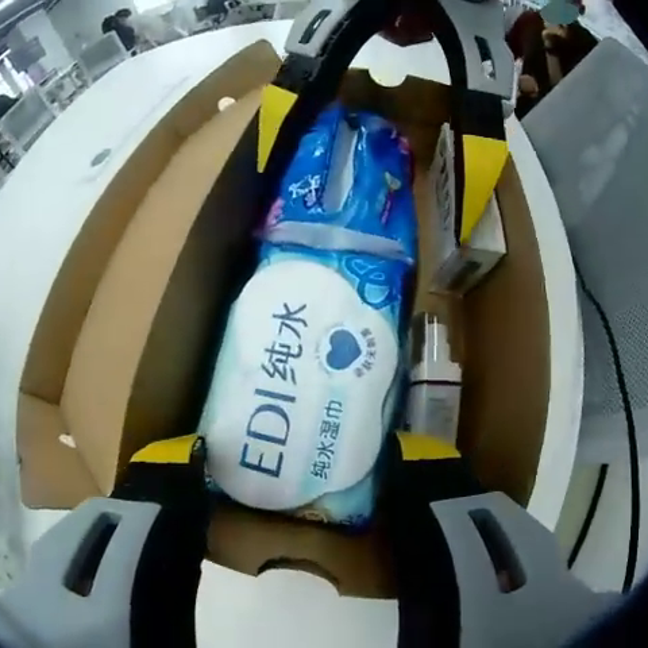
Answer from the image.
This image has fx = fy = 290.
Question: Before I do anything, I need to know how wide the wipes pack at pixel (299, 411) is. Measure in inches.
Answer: About 2.8 inches across.

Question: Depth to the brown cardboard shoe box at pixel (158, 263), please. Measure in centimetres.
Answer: Roughly 12.1 centimetres from the viewpoint.

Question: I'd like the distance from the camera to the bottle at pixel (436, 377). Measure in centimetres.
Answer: The bottle at pixel (436, 377) sits about 13.5 centimetres away.

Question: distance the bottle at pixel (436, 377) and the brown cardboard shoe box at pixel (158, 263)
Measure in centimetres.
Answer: 15.0 centimetres or so.

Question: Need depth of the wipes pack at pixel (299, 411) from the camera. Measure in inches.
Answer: Somewhere near 4.4 inches.

